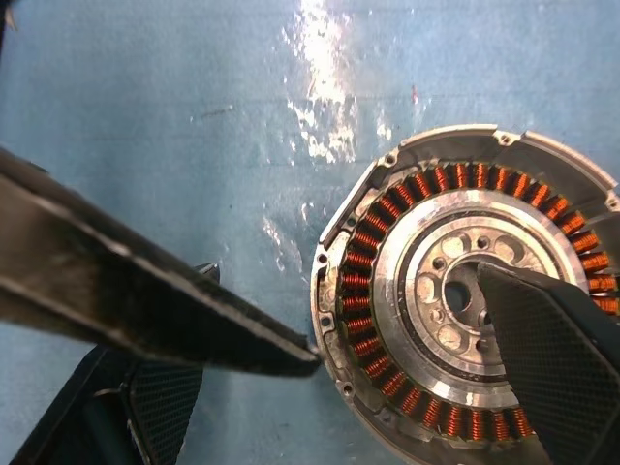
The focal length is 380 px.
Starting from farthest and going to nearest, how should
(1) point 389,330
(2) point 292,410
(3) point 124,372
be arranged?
(2) point 292,410 → (1) point 389,330 → (3) point 124,372

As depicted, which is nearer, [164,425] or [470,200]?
[164,425]

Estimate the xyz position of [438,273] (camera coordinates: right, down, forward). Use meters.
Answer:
(0.037, 0.011, 0.106)

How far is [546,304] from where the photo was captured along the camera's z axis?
67 millimetres

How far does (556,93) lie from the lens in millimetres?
142

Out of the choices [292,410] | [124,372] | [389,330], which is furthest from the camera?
[292,410]

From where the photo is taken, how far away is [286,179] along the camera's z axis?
0.455 feet

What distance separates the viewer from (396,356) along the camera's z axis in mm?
104

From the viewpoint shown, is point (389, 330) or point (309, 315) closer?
point (389, 330)

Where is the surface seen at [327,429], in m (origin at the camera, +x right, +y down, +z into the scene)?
(0.007, 0.064, 0.124)

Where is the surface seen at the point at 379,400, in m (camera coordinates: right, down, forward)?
(0.020, 0.045, 0.103)

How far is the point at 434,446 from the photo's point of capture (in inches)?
3.96

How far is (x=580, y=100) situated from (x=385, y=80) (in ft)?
0.242

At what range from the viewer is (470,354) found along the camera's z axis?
0.336 feet

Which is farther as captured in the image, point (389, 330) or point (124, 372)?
point (389, 330)

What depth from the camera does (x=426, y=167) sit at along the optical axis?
0.375 feet

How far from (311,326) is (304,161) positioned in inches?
2.33

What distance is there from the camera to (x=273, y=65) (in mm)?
146

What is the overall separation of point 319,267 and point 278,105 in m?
0.071

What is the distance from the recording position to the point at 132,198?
0.448 feet

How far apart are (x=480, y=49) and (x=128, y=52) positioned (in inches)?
5.36

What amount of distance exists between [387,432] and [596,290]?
0.071 metres

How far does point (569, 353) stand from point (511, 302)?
0.066 feet
